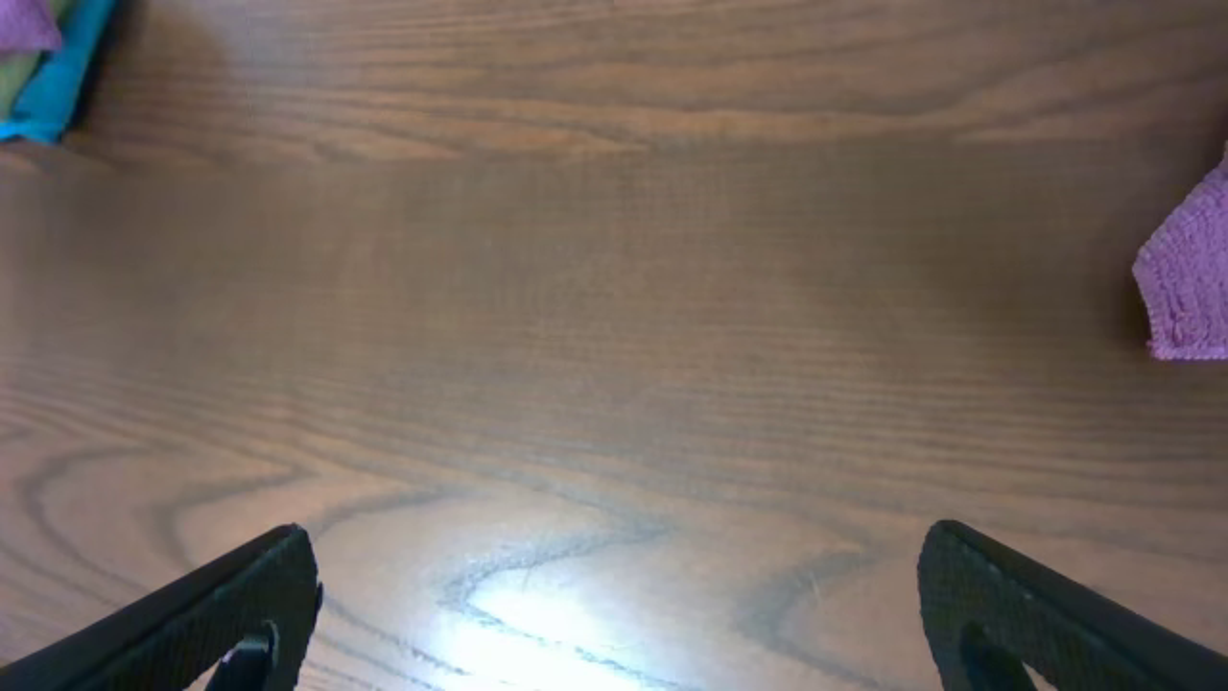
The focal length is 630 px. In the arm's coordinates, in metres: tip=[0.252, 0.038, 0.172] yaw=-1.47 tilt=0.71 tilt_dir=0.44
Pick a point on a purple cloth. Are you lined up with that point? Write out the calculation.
Purple cloth: pixel (1182, 256)
Where the gripper would land if lowered straight down: (727, 519)
Offset right in the image ~ 0.174 m
Offset up in the image ~ 0.097 m
Image right, in the arm's axes = (cos(yaw), sin(yaw)) = (cos(-1.47), sin(-1.47)) = (0.101, -0.995)
Image up, in the arm's axes = (-sin(yaw), cos(yaw)) = (0.995, 0.101)
Move = offset right * image right + offset up * image up = 0.174 * (0.101, -0.995) + 0.097 * (0.995, 0.101) = (0.114, -0.163) m
Goal = tip + move = (0.252, 0.038) + (0.114, -0.163) = (0.366, -0.125) m
Distance to move = sqrt(0.114**2 + (-0.163)**2) = 0.199 m
Lined up (within 0.02 m)? 0.199 >= 0.02, so no
